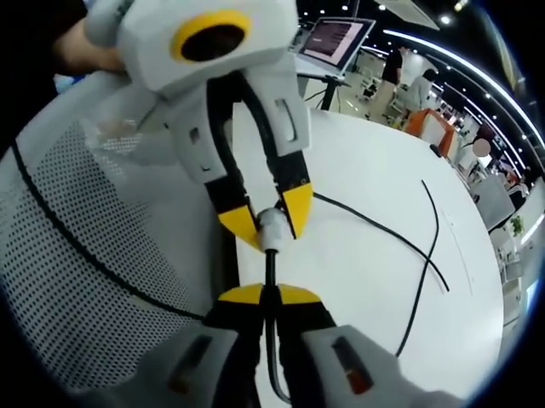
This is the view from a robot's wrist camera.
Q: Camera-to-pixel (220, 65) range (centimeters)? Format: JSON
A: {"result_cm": 6.4}
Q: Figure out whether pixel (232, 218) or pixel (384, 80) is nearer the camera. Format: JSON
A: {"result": "pixel (232, 218)"}
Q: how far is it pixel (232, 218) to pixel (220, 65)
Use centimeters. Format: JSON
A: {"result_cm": 9.4}
